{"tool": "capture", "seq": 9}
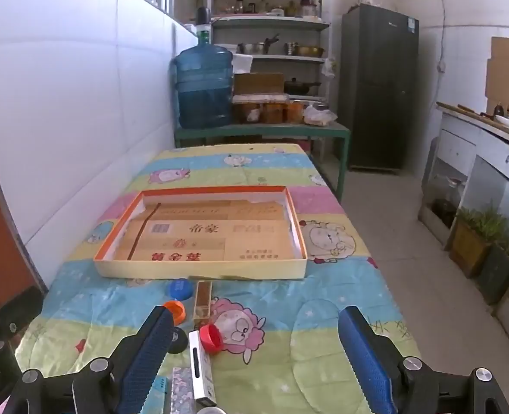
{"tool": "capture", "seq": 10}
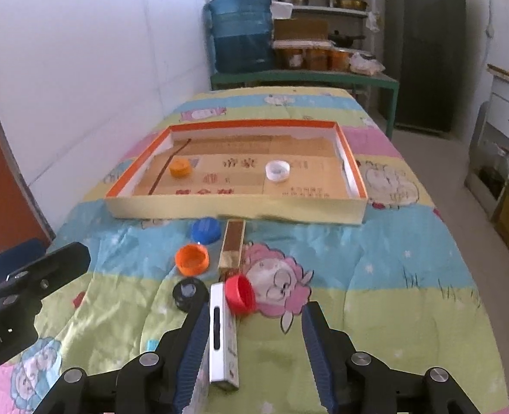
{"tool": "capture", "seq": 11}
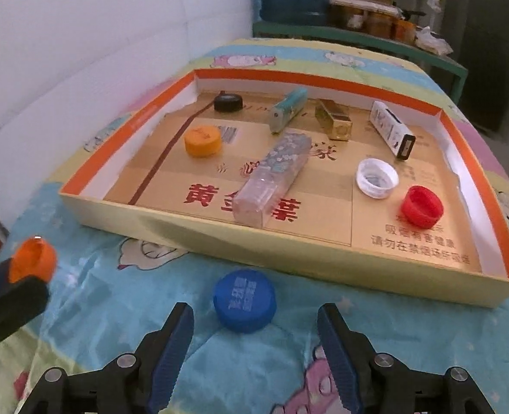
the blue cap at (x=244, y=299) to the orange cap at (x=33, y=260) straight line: 11.2 cm
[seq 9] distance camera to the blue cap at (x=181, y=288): 31.1 cm
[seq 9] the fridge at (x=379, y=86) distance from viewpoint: 184.2 cm
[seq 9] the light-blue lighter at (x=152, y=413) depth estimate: 17.1 cm
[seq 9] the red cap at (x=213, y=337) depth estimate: 24.1 cm
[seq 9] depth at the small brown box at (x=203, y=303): 28.5 cm
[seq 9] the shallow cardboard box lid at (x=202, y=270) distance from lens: 33.1 cm
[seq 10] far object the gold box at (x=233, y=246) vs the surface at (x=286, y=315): The gold box at (x=233, y=246)
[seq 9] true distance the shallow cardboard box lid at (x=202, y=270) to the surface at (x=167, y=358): 12.5 cm
